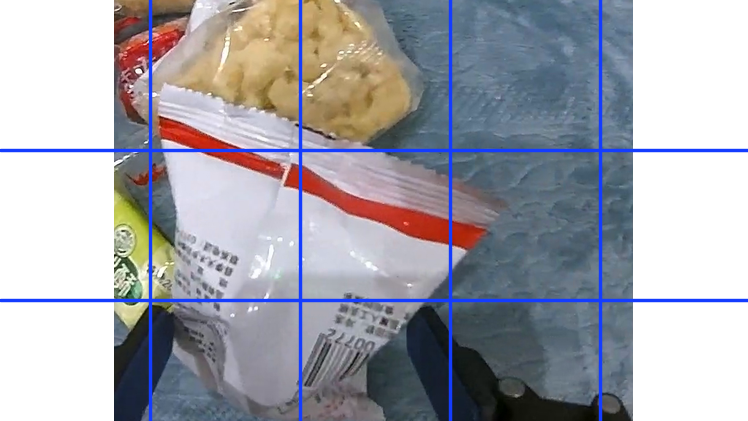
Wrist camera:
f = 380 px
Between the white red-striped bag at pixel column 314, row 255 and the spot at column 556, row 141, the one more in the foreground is the white red-striped bag at pixel column 314, row 255.
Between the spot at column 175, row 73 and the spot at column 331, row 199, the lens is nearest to the spot at column 331, row 199.
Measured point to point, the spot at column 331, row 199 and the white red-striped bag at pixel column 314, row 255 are 1.3 centimetres apart.
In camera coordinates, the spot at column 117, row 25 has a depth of 13.7 centimetres.
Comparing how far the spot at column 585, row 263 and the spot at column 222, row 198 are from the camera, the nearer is the spot at column 222, row 198.
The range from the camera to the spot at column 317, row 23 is 9.8 centimetres.
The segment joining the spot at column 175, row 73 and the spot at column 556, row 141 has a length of 14.0 centimetres.
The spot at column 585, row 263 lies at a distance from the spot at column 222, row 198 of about 13.2 centimetres.
